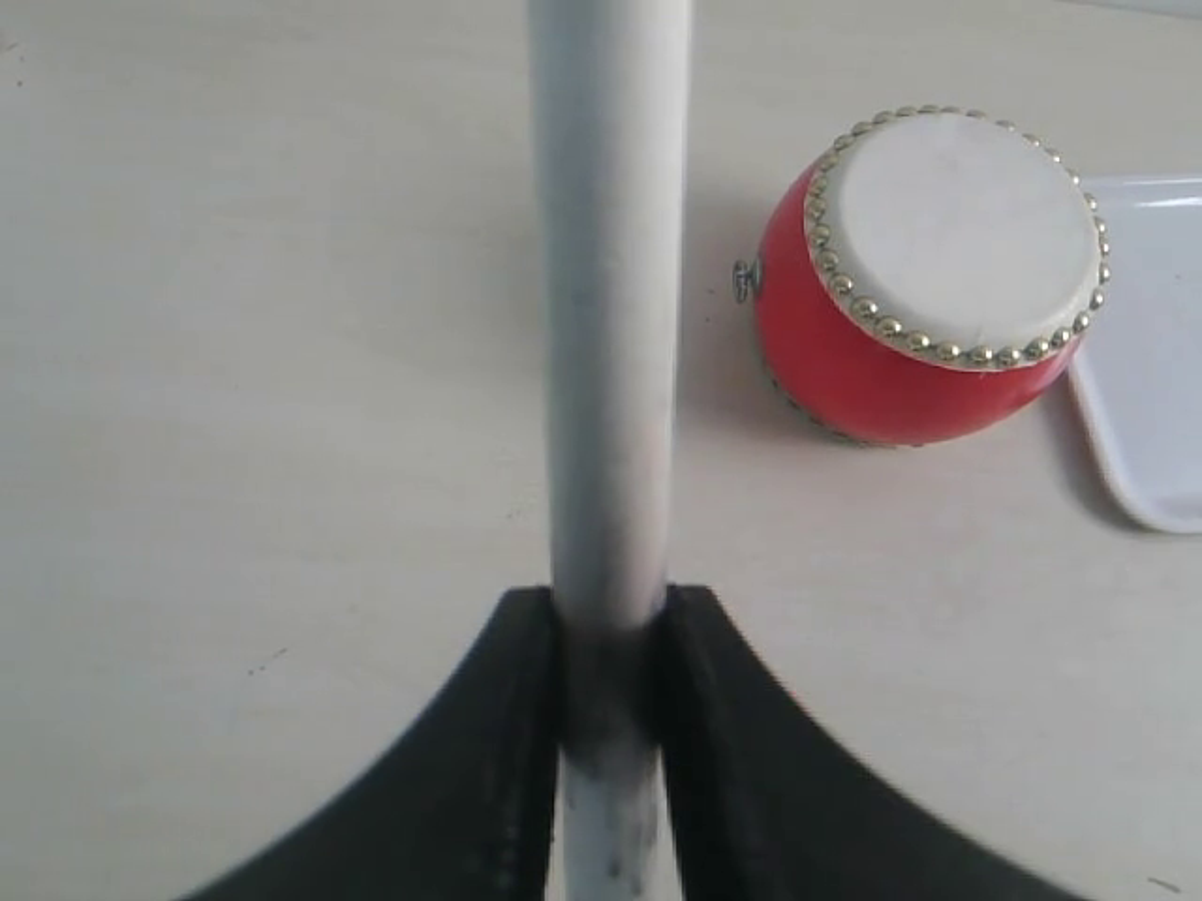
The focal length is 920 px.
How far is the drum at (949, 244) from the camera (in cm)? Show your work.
Physical size ≈ 14.5 cm
Endpoints: (825, 423), (1027, 134)
Apparent size = √((1027 − 825)² + (423 − 134)²) = 353 px
Distance = focal length × physical size ÷ apparent size = 920 × 14.5 ÷ 353 = 37.8 cm
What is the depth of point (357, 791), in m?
0.07
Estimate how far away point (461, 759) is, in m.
0.08
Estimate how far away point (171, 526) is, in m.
0.41
